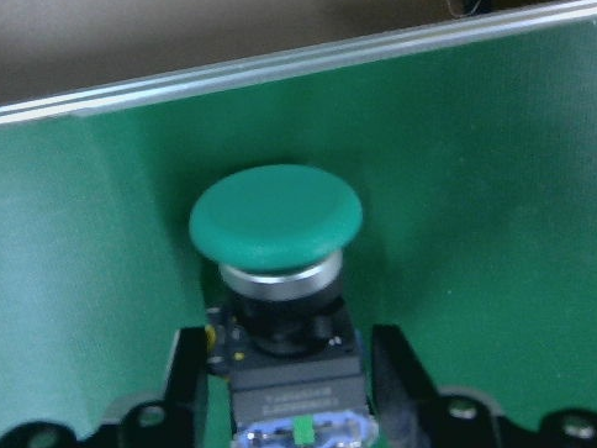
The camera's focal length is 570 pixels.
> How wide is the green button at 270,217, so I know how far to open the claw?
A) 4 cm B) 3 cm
A
